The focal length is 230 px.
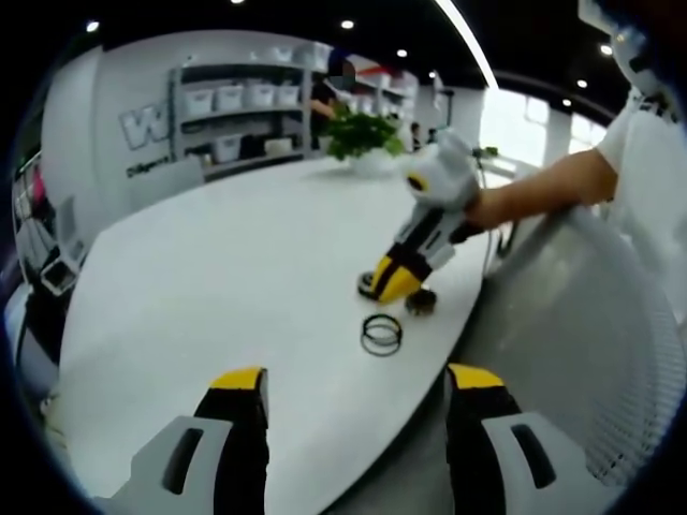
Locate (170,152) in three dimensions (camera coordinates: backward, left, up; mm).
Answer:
(-1636, 1919, 1180)

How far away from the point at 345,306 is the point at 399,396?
0.14 meters

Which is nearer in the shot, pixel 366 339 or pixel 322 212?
pixel 366 339

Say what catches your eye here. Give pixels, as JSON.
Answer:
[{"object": "rings", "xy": [380, 334]}]

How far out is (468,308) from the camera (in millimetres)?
283

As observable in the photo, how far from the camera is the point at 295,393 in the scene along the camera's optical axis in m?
0.19

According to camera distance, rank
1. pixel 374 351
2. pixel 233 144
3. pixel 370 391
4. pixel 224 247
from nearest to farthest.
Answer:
pixel 370 391 < pixel 374 351 < pixel 224 247 < pixel 233 144

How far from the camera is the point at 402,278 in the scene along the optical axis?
237 mm

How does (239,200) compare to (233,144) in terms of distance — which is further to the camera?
(233,144)

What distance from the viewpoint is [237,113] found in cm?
161.3

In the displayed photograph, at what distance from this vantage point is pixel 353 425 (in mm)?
164

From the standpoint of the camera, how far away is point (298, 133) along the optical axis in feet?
8.64

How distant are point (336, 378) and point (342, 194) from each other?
58.7 cm

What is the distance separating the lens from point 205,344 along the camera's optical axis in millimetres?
224

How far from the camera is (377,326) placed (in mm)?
262

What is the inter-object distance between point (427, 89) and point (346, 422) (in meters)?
5.50

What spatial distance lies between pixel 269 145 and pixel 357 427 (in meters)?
2.64

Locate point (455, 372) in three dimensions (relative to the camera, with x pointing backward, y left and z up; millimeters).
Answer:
(-90, -49, -51)
